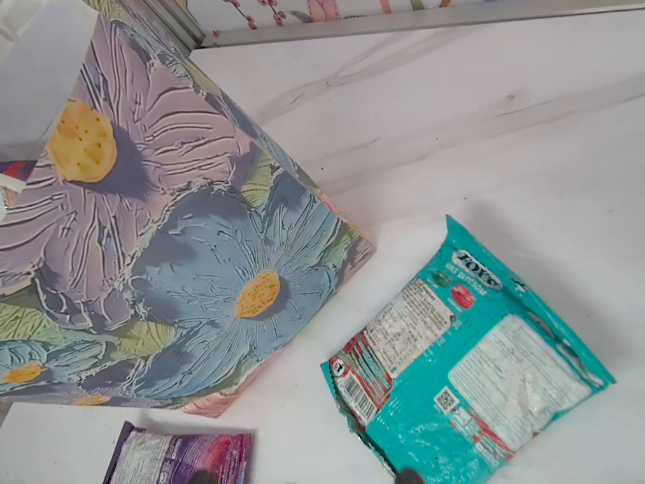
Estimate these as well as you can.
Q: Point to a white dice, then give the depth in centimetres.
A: not visible
